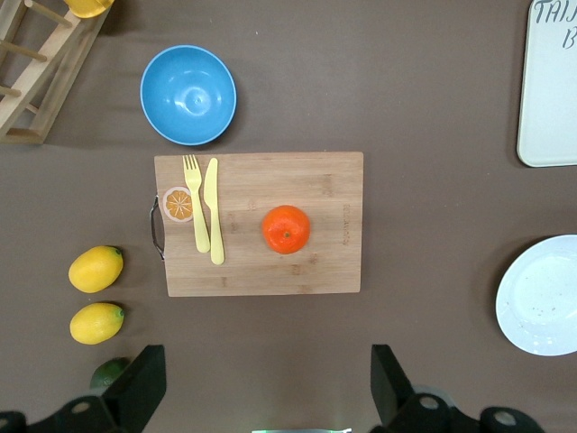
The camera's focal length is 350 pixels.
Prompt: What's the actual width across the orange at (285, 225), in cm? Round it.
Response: Somewhere near 7 centimetres.

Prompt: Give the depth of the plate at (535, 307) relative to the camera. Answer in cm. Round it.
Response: Roughly 63 centimetres from the viewpoint.

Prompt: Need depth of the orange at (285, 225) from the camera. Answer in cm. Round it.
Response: The orange at (285, 225) sits about 52 centimetres away.

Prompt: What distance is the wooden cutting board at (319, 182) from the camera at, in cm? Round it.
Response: I'd estimate 56 centimetres.

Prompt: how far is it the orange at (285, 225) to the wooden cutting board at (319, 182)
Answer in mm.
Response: Just about 97 millimetres.

